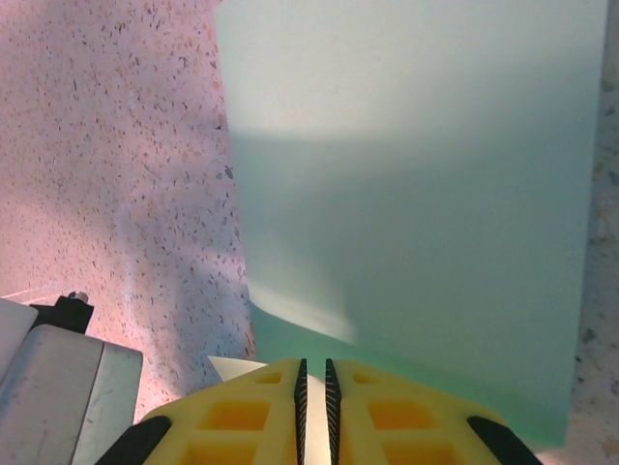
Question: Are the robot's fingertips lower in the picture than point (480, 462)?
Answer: No.

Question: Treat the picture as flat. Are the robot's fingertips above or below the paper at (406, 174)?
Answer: Below.

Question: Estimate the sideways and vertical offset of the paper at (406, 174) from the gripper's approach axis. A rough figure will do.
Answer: 21 mm right, 45 mm up.

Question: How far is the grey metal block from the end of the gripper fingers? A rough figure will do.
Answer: 55 mm.

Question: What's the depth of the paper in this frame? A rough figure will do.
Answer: 91 mm.

